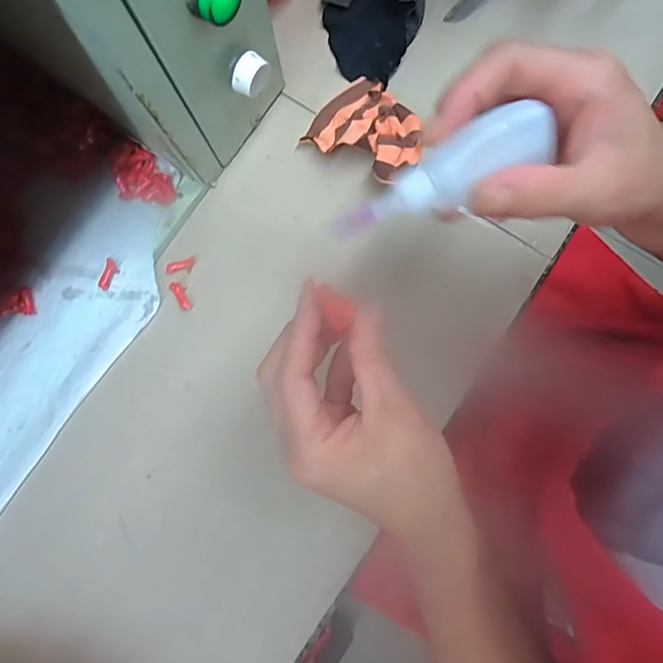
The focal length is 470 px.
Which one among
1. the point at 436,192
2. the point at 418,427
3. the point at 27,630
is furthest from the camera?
the point at 27,630

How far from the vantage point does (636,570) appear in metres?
0.218

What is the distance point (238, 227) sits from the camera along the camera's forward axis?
36.1 centimetres

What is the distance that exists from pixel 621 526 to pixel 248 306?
25.6 centimetres

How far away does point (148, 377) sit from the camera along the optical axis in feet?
1.140

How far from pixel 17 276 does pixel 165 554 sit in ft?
0.737

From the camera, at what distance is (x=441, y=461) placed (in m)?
0.219

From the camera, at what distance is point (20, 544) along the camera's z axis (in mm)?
330

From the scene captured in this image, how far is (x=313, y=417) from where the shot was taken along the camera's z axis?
21.6cm

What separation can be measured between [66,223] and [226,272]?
0.124 meters

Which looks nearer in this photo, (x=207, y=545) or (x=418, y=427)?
(x=418, y=427)

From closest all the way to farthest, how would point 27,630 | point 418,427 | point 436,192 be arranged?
point 436,192
point 418,427
point 27,630

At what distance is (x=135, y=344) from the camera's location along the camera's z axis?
0.348 m

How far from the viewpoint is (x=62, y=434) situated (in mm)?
341

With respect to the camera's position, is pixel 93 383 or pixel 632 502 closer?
pixel 632 502

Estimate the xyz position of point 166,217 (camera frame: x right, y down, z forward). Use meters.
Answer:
(-0.125, -0.087, 0.347)

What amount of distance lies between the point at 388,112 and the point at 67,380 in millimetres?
310

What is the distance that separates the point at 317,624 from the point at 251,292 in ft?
0.758

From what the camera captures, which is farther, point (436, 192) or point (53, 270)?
point (53, 270)

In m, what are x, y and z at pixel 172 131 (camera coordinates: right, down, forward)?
(-0.097, -0.121, 0.273)

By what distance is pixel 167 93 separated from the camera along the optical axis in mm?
254

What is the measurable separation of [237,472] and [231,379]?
0.217ft

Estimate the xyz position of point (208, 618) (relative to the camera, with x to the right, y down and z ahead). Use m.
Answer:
(-0.084, 0.191, 0.333)
